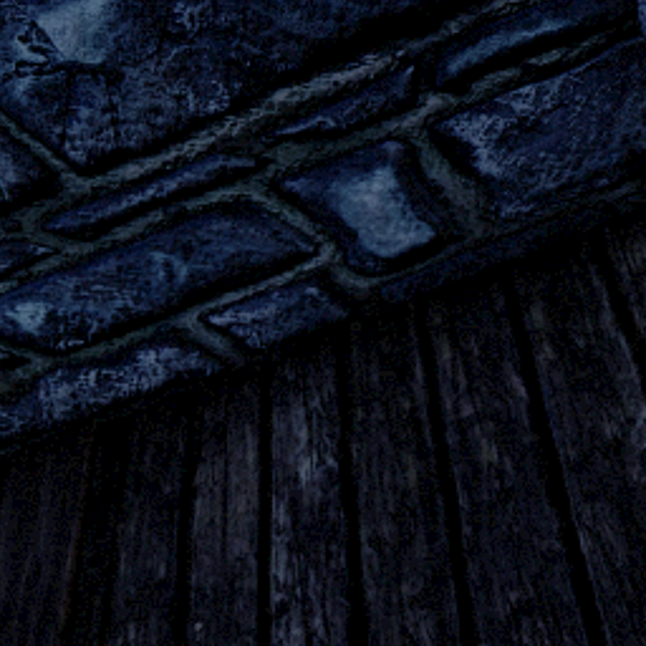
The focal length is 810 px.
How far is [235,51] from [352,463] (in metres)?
0.94

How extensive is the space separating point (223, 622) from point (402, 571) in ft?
1.45

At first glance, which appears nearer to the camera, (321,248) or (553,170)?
(553,170)

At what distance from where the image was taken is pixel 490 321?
5.99 ft

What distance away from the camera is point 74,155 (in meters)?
1.56

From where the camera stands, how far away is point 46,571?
2173 mm

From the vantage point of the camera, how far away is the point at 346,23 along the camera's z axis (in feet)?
4.40

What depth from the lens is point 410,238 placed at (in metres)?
1.80

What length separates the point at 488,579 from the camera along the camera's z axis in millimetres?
1556

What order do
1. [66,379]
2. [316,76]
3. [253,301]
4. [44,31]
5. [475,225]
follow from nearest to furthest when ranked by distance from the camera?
[44,31] → [316,76] → [475,225] → [253,301] → [66,379]

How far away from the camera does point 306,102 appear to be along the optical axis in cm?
148

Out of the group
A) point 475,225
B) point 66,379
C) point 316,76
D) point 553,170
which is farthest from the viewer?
point 66,379

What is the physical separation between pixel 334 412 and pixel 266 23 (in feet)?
3.12

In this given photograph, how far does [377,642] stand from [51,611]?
0.90 m

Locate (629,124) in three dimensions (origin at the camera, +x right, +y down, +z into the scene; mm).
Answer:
(618, -400, 1551)

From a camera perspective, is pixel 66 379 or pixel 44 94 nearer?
pixel 44 94

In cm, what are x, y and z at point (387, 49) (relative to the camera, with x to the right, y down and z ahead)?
(12, -49, 139)

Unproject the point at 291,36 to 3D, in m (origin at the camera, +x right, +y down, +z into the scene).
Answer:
(-0.05, -0.50, 1.36)

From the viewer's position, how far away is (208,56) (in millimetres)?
1389

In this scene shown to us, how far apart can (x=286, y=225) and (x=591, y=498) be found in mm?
828

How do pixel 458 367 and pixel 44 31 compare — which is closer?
pixel 44 31

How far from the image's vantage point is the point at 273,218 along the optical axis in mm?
1731

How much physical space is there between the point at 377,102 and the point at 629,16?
47cm
